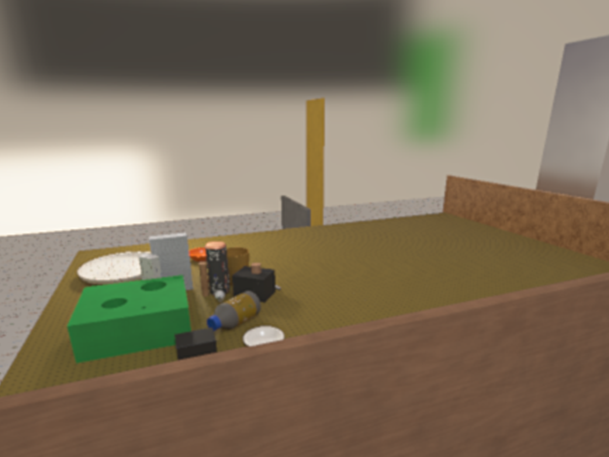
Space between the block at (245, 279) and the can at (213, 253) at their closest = 1 in
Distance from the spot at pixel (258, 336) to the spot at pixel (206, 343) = 4 in
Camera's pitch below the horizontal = 15 deg
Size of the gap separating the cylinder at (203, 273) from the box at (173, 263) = 2 in
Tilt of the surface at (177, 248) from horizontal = 90 deg
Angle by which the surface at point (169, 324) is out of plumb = 0 deg
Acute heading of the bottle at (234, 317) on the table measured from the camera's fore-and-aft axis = 35 deg
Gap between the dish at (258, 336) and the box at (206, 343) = 2 in
